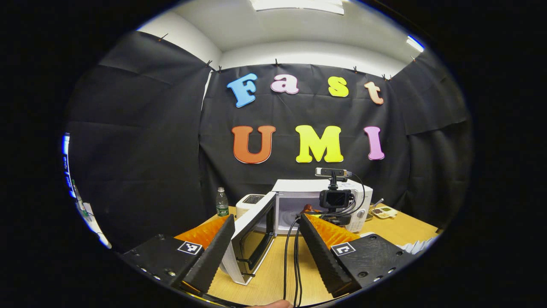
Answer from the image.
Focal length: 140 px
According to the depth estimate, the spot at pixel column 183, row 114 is 740 mm from the camera.
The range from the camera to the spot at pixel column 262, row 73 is 973 mm.
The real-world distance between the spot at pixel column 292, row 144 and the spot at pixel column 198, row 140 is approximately 666 mm.
